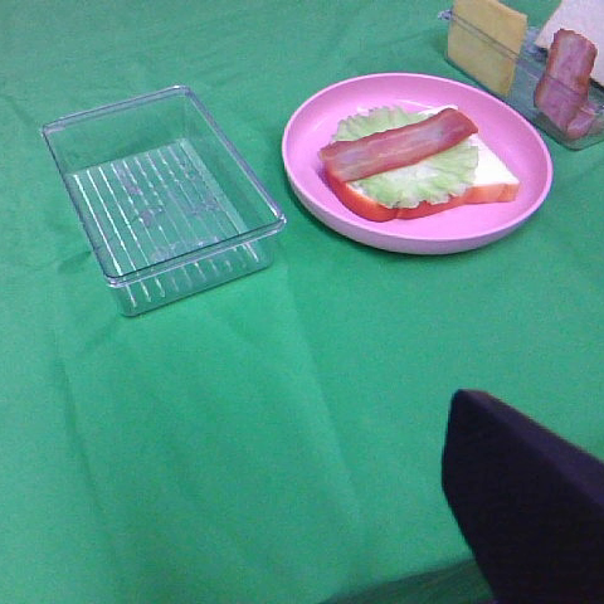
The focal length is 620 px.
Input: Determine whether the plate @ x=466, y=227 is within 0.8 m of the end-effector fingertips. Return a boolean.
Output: true
